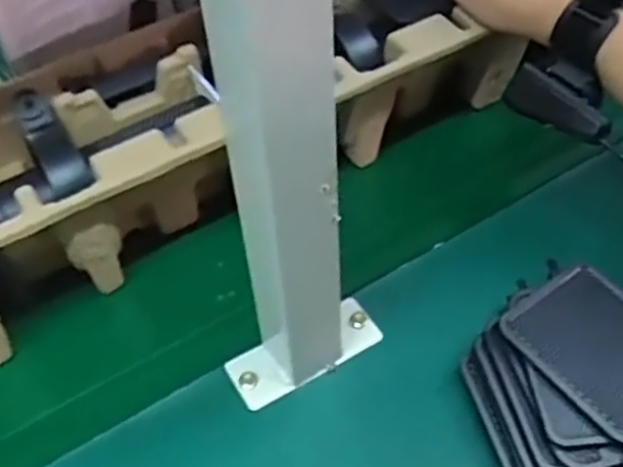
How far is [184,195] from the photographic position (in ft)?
1.792

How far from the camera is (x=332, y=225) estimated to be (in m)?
0.365

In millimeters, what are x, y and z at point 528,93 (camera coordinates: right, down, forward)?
(145, -94, 492)

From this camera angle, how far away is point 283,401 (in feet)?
1.477

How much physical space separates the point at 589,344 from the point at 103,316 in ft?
1.075

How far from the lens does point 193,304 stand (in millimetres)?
520

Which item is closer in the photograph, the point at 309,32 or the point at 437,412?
the point at 309,32

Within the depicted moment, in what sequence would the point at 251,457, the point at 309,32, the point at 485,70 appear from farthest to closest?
the point at 485,70 → the point at 251,457 → the point at 309,32

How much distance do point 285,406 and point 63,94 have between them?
0.265m

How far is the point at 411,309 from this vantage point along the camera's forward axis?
48.7cm

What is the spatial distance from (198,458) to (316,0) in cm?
28.2

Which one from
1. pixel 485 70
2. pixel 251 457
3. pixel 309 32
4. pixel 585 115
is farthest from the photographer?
pixel 485 70

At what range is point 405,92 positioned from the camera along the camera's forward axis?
586 millimetres

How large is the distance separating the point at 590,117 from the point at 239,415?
0.974ft

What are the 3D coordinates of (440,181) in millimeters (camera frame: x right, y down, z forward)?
(107, -43, 611)

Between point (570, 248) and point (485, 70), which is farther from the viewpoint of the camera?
point (485, 70)

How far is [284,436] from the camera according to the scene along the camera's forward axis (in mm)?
441

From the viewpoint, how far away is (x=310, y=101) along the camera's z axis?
11.91 inches

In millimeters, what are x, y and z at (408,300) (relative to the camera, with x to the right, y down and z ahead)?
(65, 45, 491)

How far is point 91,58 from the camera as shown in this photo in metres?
0.530

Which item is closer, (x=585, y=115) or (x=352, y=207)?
(x=585, y=115)

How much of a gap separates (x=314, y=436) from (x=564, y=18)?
1.008 feet

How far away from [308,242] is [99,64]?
0.866 ft
